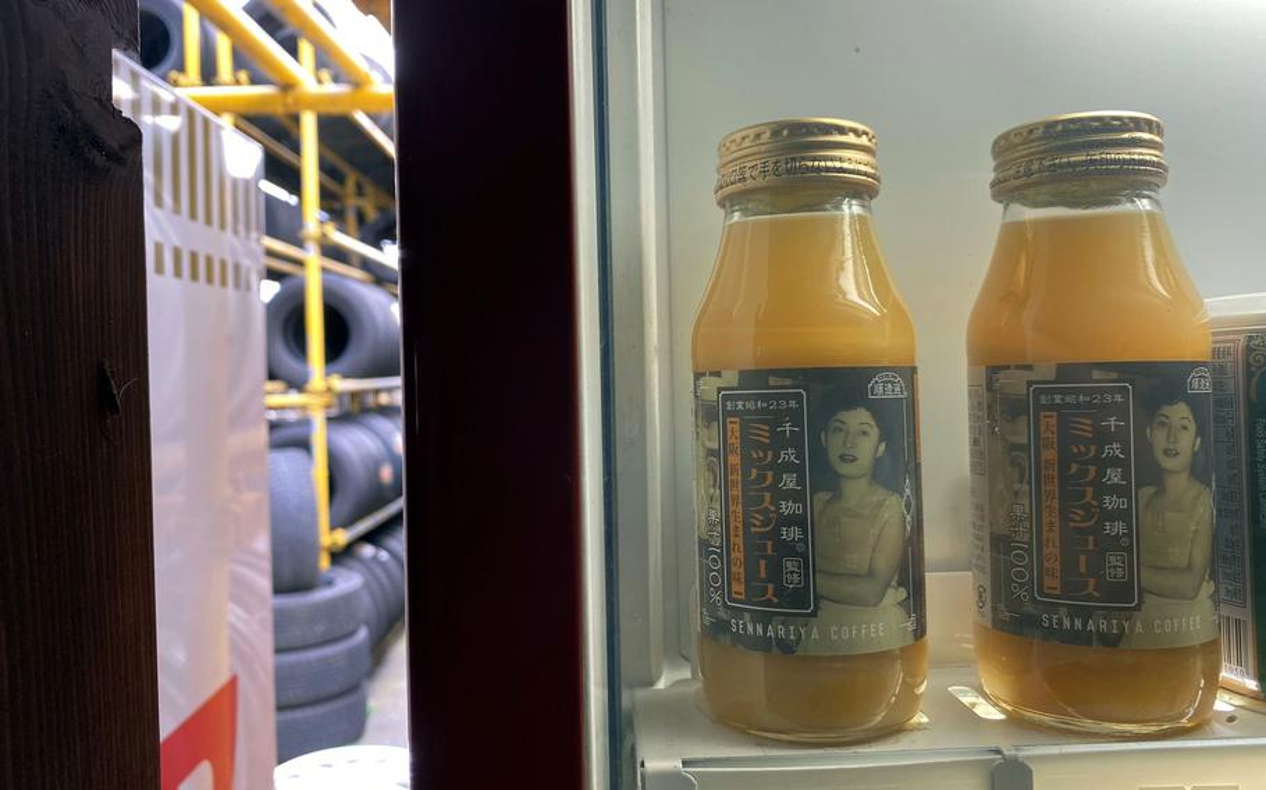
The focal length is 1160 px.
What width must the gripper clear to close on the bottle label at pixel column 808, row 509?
About 4.9 cm.
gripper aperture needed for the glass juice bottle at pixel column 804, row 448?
About 5.0 cm.
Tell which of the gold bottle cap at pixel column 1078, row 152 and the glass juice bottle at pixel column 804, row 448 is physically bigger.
The glass juice bottle.
